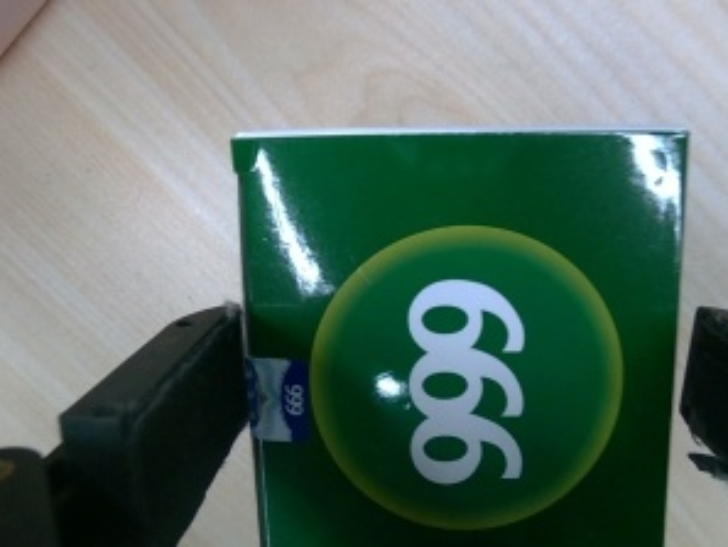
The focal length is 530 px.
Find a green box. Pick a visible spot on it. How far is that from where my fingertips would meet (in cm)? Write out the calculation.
Where the fingertips would meet: at (457, 335), depth: about 11.2 cm
Green box: at (462, 246), depth: about 7.7 cm
Forward = object depth - fingertip depth = 7.7 - 11.2 = -3.5 cm
Right of the fingertips: about -0.2 cm
Down from the fingertips: about -1.5 cm
Distance = sqrt(forward^2 + right^2 + down^2) = sqrt((-3.5)^2 + (-0.2)^2 + (-1.5)^2) = 3.8 cm
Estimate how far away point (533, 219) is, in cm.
7.7
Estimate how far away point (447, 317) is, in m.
0.079
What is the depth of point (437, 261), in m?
0.078
